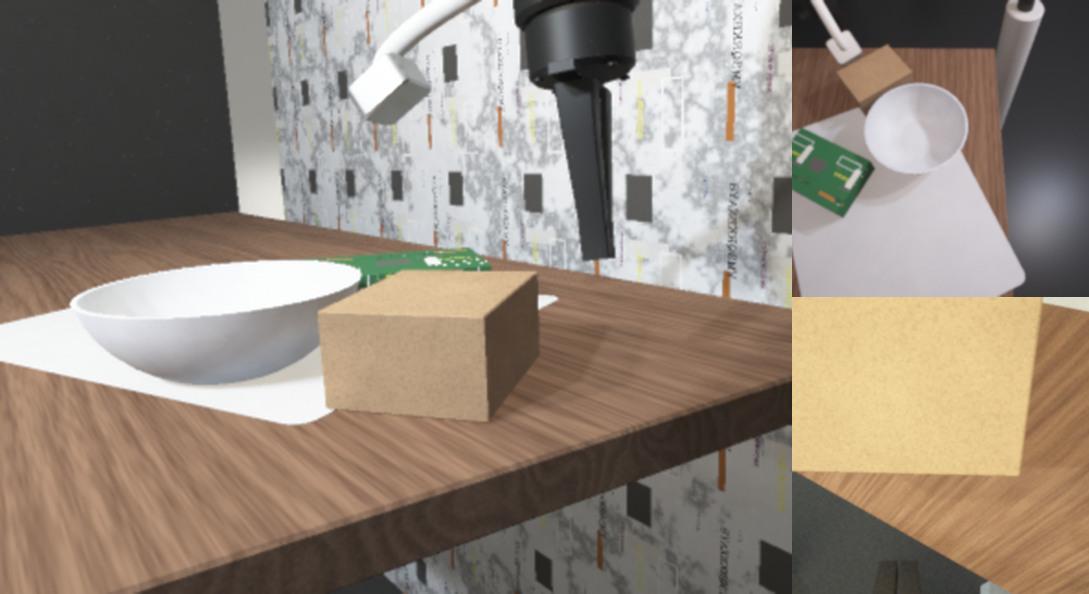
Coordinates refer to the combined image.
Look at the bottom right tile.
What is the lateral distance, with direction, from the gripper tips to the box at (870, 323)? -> 0.5 centimetres to the left.
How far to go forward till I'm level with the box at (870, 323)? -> 0.5 centimetres.
